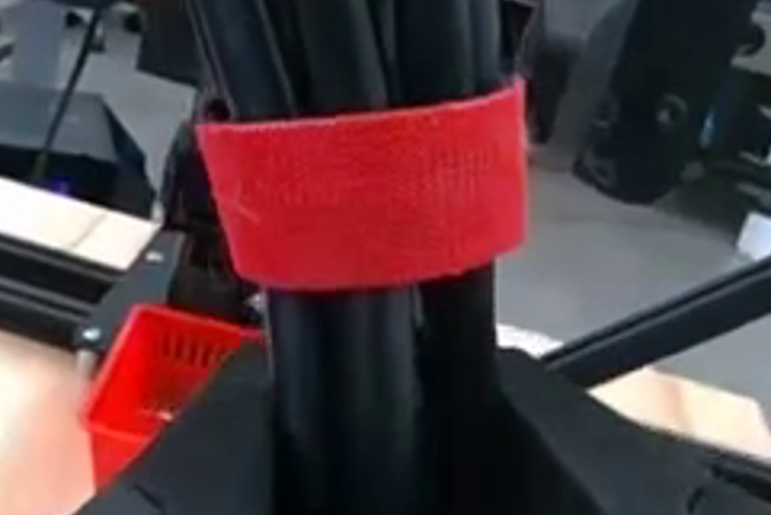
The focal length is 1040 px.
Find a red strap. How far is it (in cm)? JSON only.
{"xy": [359, 190], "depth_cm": 8.0}
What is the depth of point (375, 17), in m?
0.081
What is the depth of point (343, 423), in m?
0.085
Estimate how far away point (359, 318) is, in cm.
8.4
